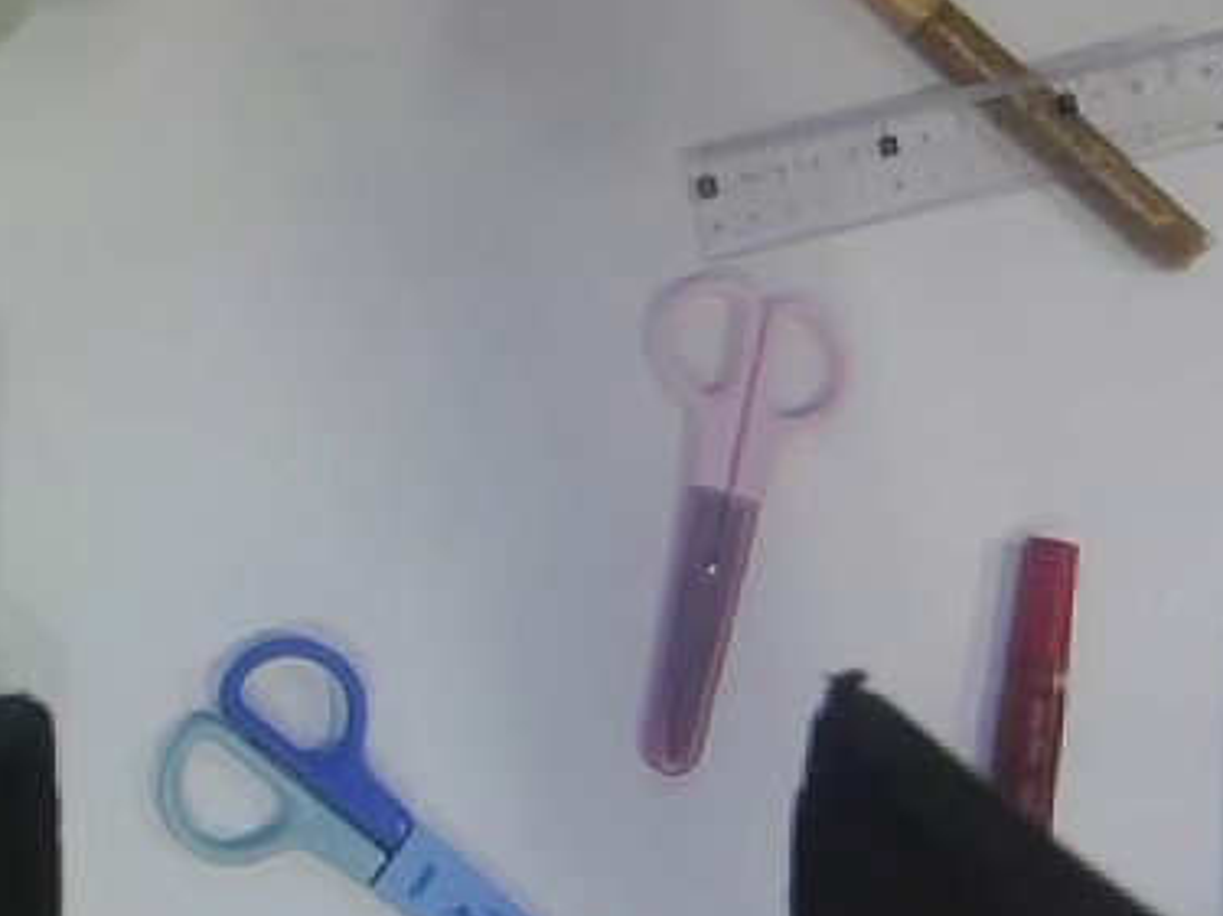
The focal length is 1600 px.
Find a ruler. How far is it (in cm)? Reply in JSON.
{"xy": [1165, 92], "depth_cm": 43.1}
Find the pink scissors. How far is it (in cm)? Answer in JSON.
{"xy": [738, 425], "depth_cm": 39.4}
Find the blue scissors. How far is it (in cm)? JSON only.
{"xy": [340, 816], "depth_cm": 35.5}
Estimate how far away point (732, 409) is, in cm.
39.4
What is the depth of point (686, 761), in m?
0.377
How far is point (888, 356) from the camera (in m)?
0.407
